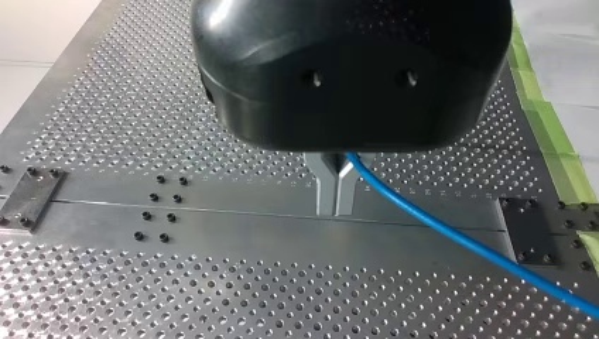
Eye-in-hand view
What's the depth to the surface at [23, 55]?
The surface at [23, 55] is at a depth of 80.6 cm.

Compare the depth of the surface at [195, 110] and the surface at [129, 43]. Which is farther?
Of the surface at [195, 110] and the surface at [129, 43], the one sitting further away is the surface at [129, 43].

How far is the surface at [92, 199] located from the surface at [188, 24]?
A straight line from the surface at [92, 199] to the surface at [188, 24] would be 43.5 cm long.

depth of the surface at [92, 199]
The range from the camera to the surface at [92, 199] is 55.1 cm.

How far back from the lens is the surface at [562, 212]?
The depth of the surface at [562, 212] is 55.5 cm.

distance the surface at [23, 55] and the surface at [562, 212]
The Euclidean distance from the surface at [23, 55] to the surface at [562, 212] measures 93.8 cm.

